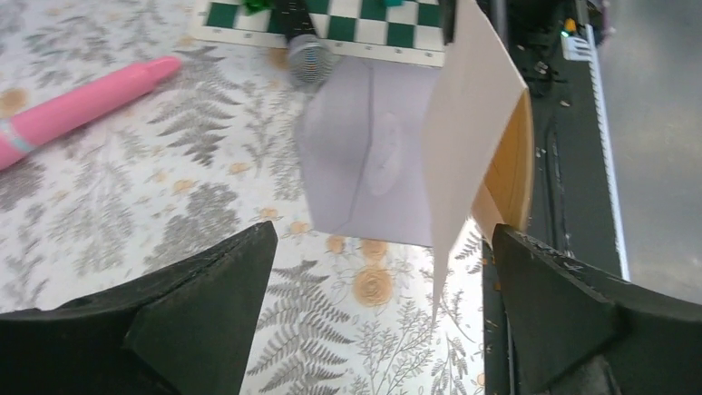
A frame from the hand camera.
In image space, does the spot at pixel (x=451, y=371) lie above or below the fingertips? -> The spot at pixel (x=451, y=371) appears below the fingertips in the photo.
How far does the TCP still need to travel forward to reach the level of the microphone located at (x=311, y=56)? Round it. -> The remaining forward travel before the fingers are even with the microphone located at (x=311, y=56) is 29 cm.
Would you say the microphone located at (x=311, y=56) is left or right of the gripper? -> Aligning the TCP with the microphone located at (x=311, y=56) requires a shift to the left.
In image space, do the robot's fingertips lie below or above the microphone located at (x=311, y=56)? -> In the image, the robot's fingertips are below the microphone located at (x=311, y=56).
